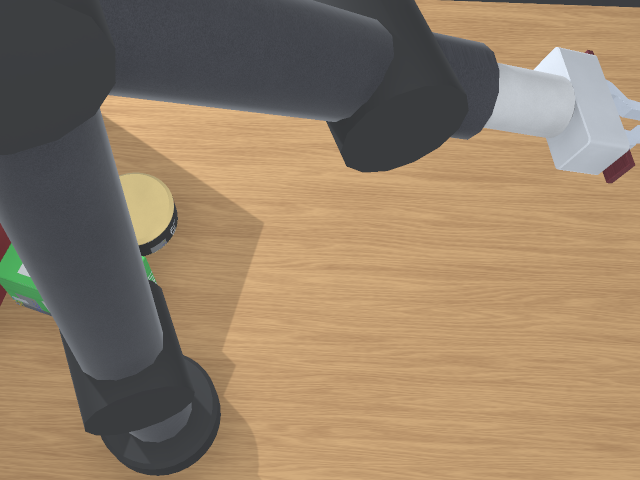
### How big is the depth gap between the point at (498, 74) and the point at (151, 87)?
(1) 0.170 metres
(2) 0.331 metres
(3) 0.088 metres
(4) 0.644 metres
1

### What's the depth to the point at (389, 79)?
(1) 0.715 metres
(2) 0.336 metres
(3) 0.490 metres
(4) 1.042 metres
3

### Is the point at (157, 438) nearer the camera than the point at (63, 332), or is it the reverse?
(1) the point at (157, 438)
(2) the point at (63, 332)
2

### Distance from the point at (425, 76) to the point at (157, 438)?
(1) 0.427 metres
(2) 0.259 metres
1

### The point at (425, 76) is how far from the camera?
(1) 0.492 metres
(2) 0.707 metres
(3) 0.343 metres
1

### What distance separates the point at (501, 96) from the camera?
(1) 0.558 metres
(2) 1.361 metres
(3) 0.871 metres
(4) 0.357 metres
1

